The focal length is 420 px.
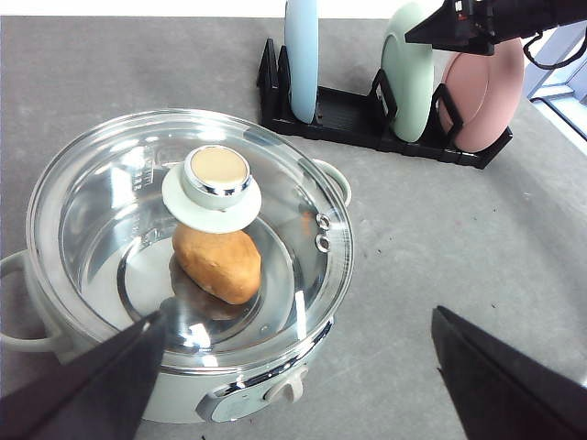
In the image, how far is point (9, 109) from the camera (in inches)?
20.08

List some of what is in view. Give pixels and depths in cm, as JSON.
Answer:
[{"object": "orange-brown potato", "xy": [217, 263], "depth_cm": 35.2}]

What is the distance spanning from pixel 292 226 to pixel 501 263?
36.0 centimetres

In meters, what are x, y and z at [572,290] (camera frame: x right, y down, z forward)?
(0.399, 0.106, 0.625)

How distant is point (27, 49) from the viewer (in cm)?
58.1

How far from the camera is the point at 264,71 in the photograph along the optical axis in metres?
0.659

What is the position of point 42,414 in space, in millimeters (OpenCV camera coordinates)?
(-46, 34, 73)

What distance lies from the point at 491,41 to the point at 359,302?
34.7cm

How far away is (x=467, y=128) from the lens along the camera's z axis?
66.4 centimetres

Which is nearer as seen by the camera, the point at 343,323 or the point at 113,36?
the point at 343,323

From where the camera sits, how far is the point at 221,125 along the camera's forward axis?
40.2 centimetres

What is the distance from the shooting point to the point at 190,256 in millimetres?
357

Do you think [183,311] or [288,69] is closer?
[183,311]

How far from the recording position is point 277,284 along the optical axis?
420 millimetres

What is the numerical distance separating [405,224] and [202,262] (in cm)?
34.1

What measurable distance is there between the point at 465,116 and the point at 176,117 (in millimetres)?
470

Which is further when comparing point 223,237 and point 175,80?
point 175,80

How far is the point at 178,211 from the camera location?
0.285 m
